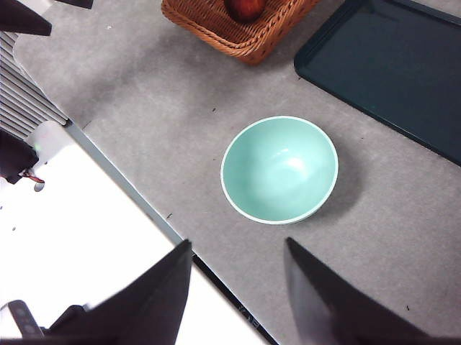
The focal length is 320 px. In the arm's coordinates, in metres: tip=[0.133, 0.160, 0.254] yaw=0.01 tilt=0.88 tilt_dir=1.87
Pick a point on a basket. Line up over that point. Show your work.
Basket: at (238, 32)
Going straight down, the gripper lands at: (312, 302)
Error right in the picture ≈ -0.070 m
Error up in the picture ≈ 0.375 m
Picture right, in the arm's axes = (cos(yaw), sin(yaw)) = (cos(0.01), sin(0.01)) = (1.000, 0.010)
Picture up, in the arm's axes = (-sin(yaw), cos(yaw)) = (-0.010, 1.000)
Move = error right × picture right + error up × picture up = -0.070 × (1.000, 0.010) + 0.375 × (-0.010, 1.000) = (-0.074, 0.374) m
New position = tip + move = (0.133, 0.160) + (-0.074, 0.374) = (0.059, 0.534) m
Distance to move = √((-0.074)² + 0.374²) = 0.381 m
Lined up to begin with (within 0.02 m)? 0.381 ≥ 0.02, so no
